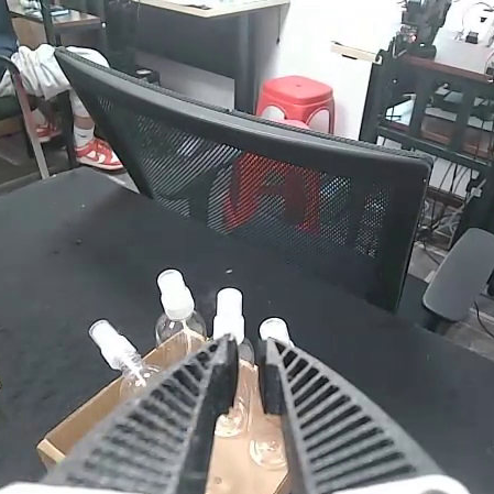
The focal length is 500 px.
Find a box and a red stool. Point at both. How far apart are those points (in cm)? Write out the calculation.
Box: pixel (254, 492), depth ≈ 36.7 cm
Red stool: pixel (300, 98), depth ≈ 179.3 cm
Difference in the image plane ≈ 75.7 cm
Depth difference = 179.3 - 36.7 = 142.6 cm
Distance = √(difference in the image plane² + depth difference²) = √(75.7² + 142.6²) = 161.4 cm
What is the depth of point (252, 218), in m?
0.552
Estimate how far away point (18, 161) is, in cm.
196.2
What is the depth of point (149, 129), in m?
0.520
